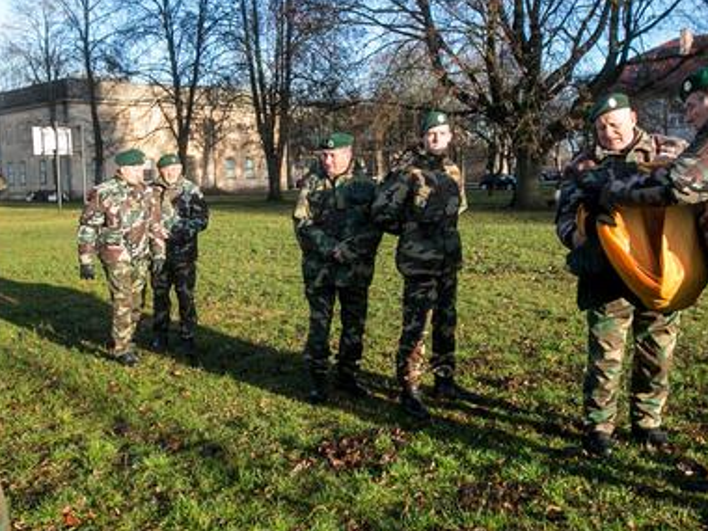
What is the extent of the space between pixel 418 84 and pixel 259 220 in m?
8.02

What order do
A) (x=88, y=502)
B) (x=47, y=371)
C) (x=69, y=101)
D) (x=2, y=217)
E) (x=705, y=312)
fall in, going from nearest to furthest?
(x=88, y=502), (x=47, y=371), (x=705, y=312), (x=2, y=217), (x=69, y=101)

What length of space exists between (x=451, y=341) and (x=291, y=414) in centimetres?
157

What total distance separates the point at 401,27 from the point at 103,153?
27.4m

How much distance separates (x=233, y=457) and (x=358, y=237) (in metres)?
2.35

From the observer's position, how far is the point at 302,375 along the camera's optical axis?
735 centimetres

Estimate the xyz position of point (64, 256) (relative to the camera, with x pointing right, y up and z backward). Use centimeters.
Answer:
(-685, 22, -1693)

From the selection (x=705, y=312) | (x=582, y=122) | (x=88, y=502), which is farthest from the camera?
(x=582, y=122)

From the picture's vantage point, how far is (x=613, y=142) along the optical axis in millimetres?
5185

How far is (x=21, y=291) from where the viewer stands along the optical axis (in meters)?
12.1

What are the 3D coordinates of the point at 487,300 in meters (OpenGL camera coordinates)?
(1.87, -0.52, -10.87)

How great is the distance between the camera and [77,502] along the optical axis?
4.50 metres

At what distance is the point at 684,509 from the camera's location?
14.6 ft

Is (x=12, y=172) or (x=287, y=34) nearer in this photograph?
(x=287, y=34)

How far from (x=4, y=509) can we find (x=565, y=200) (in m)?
4.07

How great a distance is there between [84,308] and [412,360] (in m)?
6.47

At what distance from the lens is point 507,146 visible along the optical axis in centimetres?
2983

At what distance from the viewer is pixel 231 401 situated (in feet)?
21.4

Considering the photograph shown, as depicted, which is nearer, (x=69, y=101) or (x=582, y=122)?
(x=582, y=122)

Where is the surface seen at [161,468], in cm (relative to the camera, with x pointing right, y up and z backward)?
(-135, -142, -501)

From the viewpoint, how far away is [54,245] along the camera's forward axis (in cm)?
1969

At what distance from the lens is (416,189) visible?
6350 millimetres

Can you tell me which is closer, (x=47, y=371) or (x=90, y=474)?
(x=90, y=474)
